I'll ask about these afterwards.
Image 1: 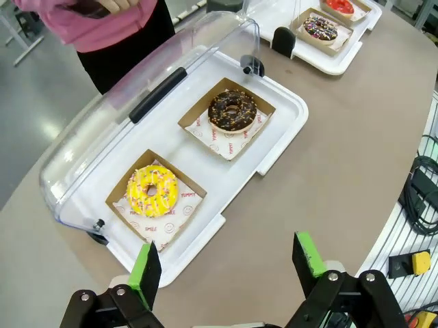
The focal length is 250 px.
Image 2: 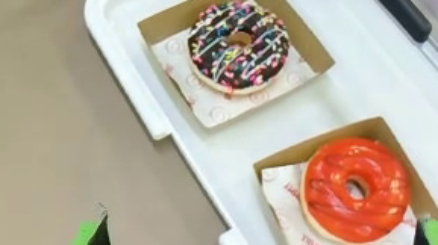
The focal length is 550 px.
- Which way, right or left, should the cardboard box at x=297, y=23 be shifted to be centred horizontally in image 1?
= left
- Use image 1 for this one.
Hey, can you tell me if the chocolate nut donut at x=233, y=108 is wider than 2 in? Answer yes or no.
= Yes
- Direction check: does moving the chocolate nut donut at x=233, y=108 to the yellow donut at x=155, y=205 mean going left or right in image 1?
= left
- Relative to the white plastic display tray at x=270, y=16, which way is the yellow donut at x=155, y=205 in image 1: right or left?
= left
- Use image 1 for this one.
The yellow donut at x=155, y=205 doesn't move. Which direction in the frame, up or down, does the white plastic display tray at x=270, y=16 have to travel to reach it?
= down
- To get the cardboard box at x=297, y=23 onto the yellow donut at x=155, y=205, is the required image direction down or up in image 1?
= down
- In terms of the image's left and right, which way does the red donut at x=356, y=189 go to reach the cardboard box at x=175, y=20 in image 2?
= left
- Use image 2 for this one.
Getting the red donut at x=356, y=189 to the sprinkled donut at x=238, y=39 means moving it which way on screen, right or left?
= left
